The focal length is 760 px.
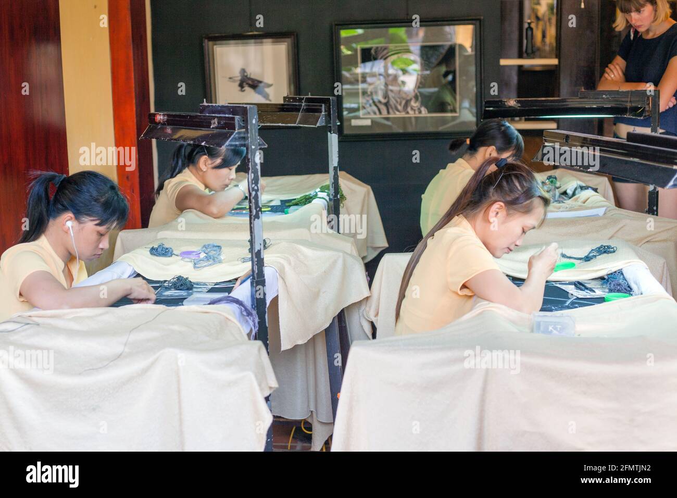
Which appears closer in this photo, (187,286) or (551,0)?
(187,286)

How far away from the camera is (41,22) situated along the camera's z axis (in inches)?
149

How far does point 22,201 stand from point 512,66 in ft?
13.8

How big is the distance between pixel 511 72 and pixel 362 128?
148 centimetres

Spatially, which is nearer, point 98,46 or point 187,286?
point 187,286

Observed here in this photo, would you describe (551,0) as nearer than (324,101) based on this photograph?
No

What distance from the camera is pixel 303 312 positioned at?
258 centimetres

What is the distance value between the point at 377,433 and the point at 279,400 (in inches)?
56.9

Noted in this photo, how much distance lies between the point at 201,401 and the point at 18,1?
2740 millimetres

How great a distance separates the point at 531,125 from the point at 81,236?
4.54 metres

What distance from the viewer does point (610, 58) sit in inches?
233

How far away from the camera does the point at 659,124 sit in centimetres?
322

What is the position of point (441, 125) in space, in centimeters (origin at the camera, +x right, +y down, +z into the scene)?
(78, -93, 571)

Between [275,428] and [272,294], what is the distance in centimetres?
87

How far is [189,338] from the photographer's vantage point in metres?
1.61

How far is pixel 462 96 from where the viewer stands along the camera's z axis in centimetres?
567

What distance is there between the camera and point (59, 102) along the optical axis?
4020 millimetres

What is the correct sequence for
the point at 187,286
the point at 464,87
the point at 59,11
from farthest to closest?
the point at 464,87 → the point at 59,11 → the point at 187,286

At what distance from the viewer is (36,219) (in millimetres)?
2080

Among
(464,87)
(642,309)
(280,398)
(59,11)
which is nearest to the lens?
(642,309)

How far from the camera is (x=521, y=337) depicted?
1546 millimetres

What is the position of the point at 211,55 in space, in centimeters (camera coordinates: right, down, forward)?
(-96, -146, 572)

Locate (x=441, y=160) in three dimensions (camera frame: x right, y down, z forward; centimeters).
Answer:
(78, -67, 576)
